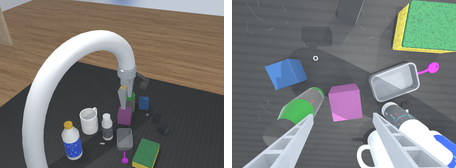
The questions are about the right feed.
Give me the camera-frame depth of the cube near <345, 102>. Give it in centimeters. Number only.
16.8
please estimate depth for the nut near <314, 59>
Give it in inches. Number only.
8.0
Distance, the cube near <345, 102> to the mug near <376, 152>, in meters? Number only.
0.139
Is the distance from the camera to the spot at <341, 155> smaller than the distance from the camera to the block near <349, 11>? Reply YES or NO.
NO
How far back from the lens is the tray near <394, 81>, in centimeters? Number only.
21.6
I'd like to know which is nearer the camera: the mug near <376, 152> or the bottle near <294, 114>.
bottle
